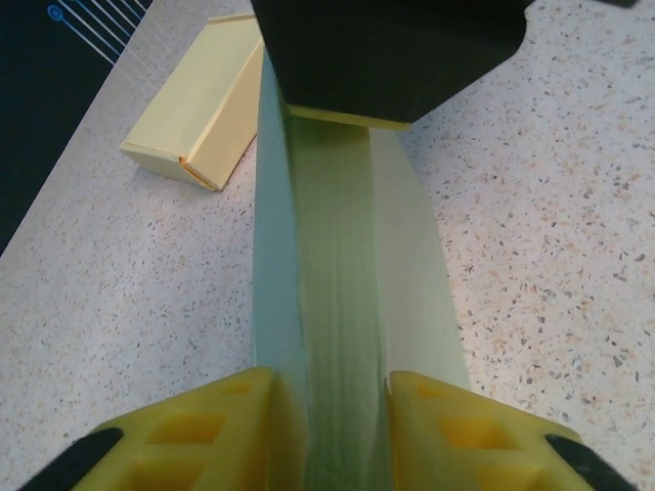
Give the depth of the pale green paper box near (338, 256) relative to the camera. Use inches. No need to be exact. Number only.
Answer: 4
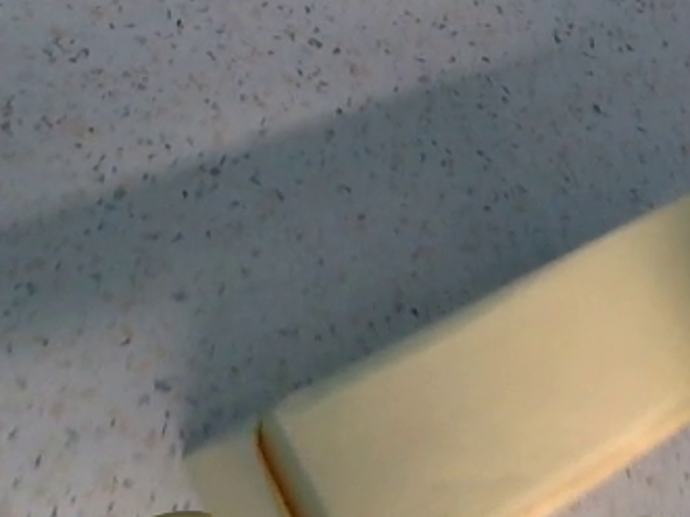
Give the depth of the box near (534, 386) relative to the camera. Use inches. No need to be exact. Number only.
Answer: 6
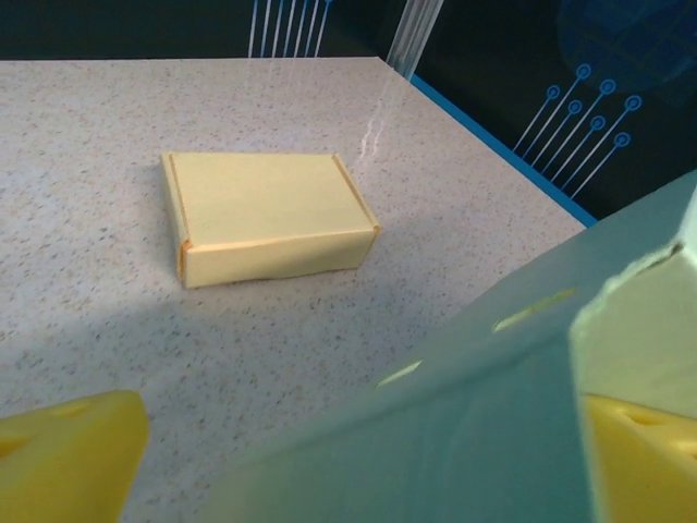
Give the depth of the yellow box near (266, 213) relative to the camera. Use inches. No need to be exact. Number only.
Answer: 12
